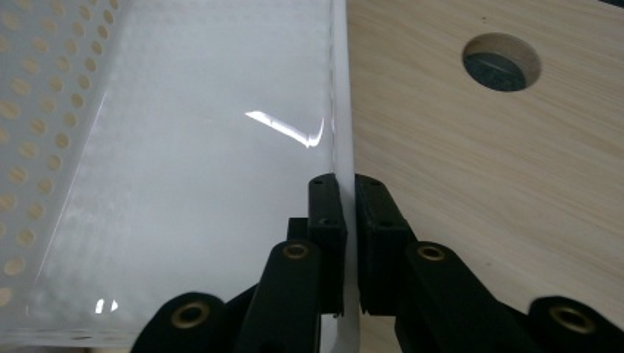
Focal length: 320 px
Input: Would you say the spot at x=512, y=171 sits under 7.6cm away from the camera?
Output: no
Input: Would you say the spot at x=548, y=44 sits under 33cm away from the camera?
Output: yes
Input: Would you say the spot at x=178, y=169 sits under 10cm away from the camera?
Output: no
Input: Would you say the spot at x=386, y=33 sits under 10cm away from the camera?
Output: no
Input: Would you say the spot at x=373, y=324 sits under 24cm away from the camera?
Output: yes
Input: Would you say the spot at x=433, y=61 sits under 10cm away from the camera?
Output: no
